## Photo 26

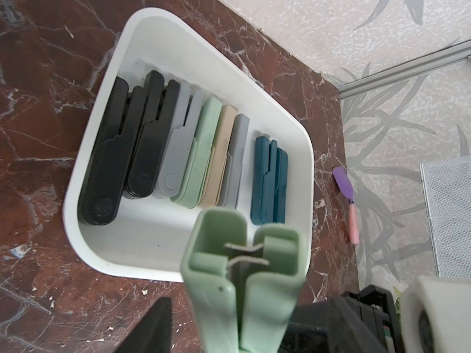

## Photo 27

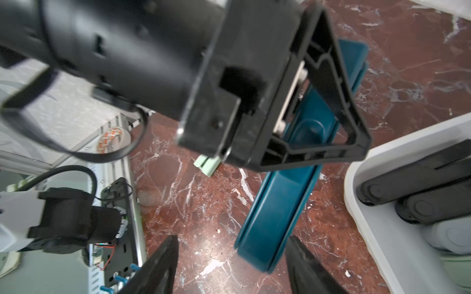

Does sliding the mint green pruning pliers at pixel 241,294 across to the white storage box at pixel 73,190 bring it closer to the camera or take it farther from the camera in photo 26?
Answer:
Farther
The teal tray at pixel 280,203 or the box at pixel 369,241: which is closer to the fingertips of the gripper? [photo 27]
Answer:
The teal tray
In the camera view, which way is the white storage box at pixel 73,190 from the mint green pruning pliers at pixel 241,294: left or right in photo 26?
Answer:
Left
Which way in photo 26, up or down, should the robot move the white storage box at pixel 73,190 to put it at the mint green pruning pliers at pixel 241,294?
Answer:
Down
